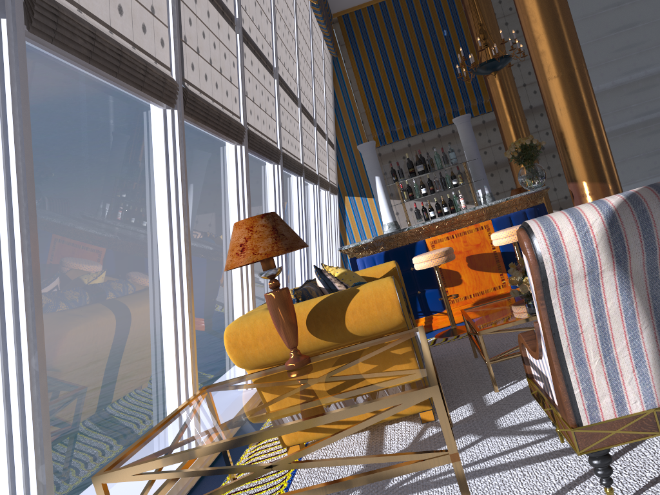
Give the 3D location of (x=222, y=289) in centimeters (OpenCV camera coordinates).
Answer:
(-475, 141, 2269)

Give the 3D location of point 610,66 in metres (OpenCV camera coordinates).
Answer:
(5.45, -3.82, 11.64)

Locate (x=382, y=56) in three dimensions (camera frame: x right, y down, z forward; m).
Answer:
(0.85, -4.17, 12.08)

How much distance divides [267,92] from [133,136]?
18.0 metres

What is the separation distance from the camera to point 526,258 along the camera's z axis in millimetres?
1712

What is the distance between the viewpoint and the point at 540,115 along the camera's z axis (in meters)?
12.0

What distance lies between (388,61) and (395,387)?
10152 millimetres

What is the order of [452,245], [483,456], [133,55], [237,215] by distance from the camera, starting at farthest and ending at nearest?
1. [452,245]
2. [237,215]
3. [133,55]
4. [483,456]

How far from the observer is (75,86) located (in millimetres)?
22025

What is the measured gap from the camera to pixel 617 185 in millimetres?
5870

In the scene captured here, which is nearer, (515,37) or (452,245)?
(452,245)

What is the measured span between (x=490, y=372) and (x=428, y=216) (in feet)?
12.9

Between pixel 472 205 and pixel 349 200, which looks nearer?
pixel 472 205

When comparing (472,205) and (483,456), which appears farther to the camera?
(472,205)

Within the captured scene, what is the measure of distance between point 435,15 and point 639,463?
1144 centimetres

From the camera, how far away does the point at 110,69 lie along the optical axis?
266 centimetres

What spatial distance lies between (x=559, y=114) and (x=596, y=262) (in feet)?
15.6

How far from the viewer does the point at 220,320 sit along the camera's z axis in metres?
22.5

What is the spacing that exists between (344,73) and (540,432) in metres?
10.8

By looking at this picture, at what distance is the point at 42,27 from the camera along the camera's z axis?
2.14 meters

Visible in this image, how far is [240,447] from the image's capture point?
12.3ft

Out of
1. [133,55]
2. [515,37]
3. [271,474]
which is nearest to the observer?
[133,55]

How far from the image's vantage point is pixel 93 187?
68.1ft
